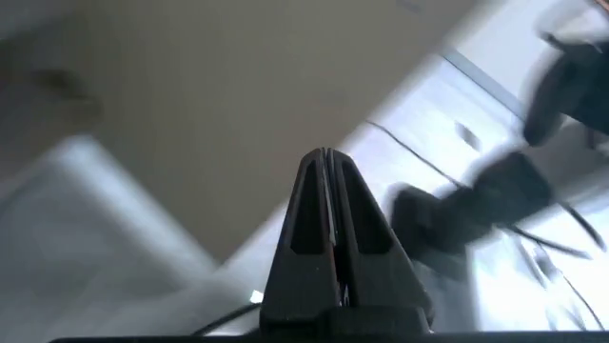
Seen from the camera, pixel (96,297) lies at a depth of 57.9 cm.
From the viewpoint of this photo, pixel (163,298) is 63.4 cm away.
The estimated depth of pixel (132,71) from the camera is 45.6 cm.
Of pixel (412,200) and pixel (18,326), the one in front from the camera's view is pixel (412,200).
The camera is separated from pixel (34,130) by 54.9 cm.
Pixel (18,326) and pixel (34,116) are 36.0 cm apart.
